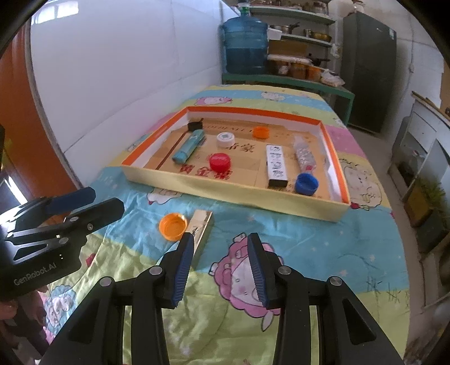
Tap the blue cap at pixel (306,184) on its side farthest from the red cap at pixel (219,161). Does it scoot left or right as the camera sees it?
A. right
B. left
B

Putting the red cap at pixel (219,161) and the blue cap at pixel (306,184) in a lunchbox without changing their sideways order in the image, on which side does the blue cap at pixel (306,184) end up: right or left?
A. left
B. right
B

